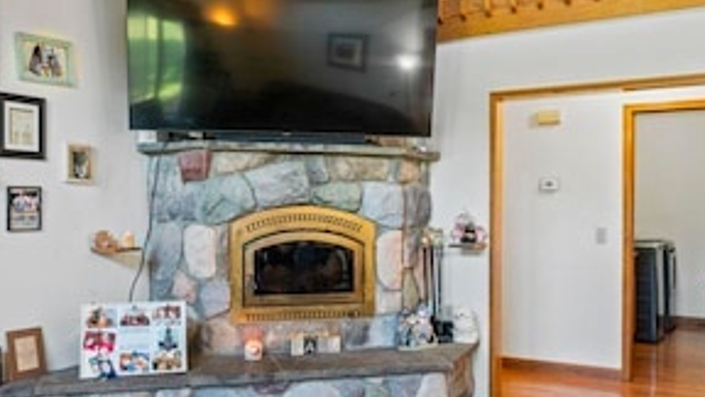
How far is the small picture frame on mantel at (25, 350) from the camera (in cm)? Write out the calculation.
Endpoints: (25, 327), (25, 378)
Actual span ≈ 23.3 cm
Apparent span = 378 − 327 = 51 px
Focal length ≈ 700 px
Depth = focal length × actual span ÷ apparent span = 700 × 23.3 ÷ 51 = 319.8 cm
